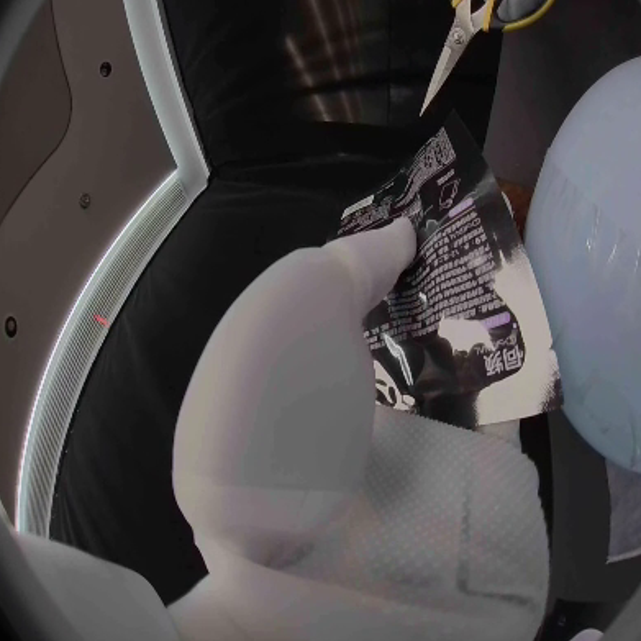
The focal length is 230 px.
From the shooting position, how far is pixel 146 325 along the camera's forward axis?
949mm

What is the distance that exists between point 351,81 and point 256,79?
1.747 feet

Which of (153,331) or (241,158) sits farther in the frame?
(241,158)

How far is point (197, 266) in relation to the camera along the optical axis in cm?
104.4

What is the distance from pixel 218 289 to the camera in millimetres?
944

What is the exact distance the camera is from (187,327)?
899 millimetres

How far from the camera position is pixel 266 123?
3.526 ft

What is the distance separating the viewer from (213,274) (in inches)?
38.98

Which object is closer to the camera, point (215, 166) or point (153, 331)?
point (153, 331)

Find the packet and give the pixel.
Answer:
(441,297)

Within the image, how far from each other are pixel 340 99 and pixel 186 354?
119.1cm

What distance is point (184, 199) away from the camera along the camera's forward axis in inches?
49.86

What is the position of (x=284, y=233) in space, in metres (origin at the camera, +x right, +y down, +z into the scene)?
(-0.169, -0.316, 0.978)

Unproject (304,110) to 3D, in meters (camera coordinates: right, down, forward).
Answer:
(-0.110, -0.895, 0.974)

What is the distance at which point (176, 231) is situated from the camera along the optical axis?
48.73 inches

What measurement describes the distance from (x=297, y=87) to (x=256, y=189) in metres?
0.52

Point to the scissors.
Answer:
(458, 38)

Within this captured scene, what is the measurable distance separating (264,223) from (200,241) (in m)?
0.41

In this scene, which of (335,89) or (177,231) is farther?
(177,231)
